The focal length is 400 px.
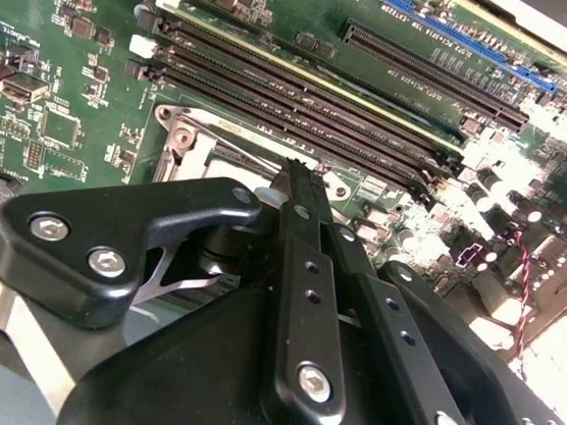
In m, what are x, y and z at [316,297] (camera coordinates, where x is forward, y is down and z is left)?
(0.084, 0.018, -0.007)

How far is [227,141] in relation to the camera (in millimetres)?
189

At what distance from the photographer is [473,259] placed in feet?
0.716

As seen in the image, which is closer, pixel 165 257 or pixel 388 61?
pixel 165 257

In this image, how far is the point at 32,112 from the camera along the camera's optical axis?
0.187 meters

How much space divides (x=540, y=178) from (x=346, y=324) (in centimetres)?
16.4

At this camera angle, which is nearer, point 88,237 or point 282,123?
point 88,237

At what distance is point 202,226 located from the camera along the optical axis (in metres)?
0.100

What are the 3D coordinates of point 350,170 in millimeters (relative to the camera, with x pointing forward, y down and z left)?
(201, -21, -33)

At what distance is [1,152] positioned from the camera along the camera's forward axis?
0.198 m

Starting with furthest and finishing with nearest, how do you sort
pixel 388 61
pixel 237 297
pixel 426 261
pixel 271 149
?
1. pixel 426 261
2. pixel 271 149
3. pixel 388 61
4. pixel 237 297

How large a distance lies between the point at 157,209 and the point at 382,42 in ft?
0.391

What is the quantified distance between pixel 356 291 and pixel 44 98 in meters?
0.172

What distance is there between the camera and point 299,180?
145 millimetres

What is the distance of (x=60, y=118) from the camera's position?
0.189 m

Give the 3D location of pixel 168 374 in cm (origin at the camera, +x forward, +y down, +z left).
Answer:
(6.1, 2.5, 1.7)

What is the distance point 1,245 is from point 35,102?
0.150 m

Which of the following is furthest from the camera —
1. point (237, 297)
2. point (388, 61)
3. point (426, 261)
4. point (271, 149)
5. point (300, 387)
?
point (426, 261)

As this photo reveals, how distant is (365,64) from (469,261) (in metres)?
0.121

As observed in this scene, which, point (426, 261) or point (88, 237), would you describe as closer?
point (88, 237)

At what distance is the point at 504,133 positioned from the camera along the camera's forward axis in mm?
190

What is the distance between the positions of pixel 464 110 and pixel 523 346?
125 millimetres

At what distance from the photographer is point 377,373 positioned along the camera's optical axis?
7.9cm
